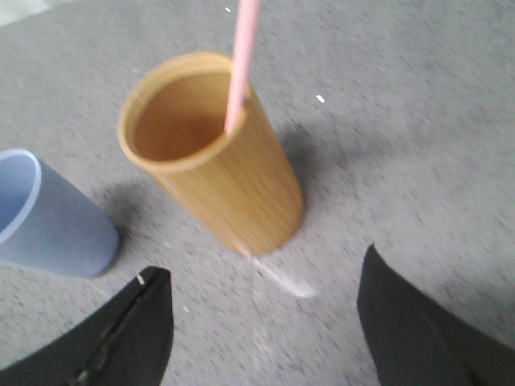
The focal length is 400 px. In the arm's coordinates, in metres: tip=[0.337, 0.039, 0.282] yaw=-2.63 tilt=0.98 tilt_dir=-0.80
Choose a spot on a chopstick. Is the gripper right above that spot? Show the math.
Chopstick: pixel (242, 59)
Going straight down, the gripper lands at: (363, 372)
Offset right in the picture ≈ -0.010 m
Offset up in the picture ≈ 0.111 m
Picture right, in the arm's axes = (cos(yaw), sin(yaw)) = (cos(-2.63), sin(-2.63)) = (-0.872, -0.490)
Picture up, in the arm's axes = (-sin(yaw), cos(yaw)) = (0.490, -0.872)
Move = offset right × picture right + offset up × picture up = -0.010 × (-0.872, -0.490) + 0.111 × (0.490, -0.872) = (0.063, -0.092) m
Goal = tip + move = (0.337, 0.039) + (0.063, -0.092) = (0.400, -0.053) m
Distance to move = √(0.063² + (-0.092)²) = 0.112 m
Lined up (within 0.02 m)? 0.112 ≥ 0.02, so no
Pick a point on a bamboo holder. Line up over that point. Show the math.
Bamboo holder: pixel (211, 150)
Going straight down, the gripper lands at: (363, 372)
Offset right in the picture ≈ -0.040 m
Offset up in the picture ≈ 0.088 m
Picture right, in the arm's axes = (cos(yaw), sin(yaw)) = (cos(-2.63), sin(-2.63)) = (-0.872, -0.490)
Picture up, in the arm's axes = (-sin(yaw), cos(yaw)) = (0.490, -0.872)
Move = offset right × picture right + offset up × picture up = -0.040 × (-0.872, -0.490) + 0.088 × (0.490, -0.872) = (0.078, -0.057) m
Goal = tip + move = (0.337, 0.039) + (0.078, -0.057) = (0.415, -0.018) m
Distance to move = √(0.078² + (-0.057)²) = 0.097 m
Lined up to begin with (within 0.02 m)? 0.097 ≥ 0.02, so no
